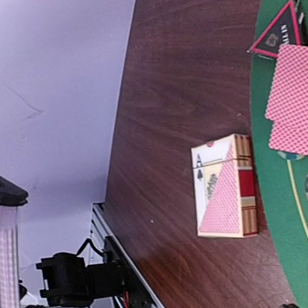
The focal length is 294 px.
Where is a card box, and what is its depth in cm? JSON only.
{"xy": [226, 186], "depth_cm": 25.8}
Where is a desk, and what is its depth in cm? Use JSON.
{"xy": [169, 94], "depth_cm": 38.6}
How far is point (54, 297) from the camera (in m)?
0.400
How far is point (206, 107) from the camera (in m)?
0.317
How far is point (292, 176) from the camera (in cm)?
21.5
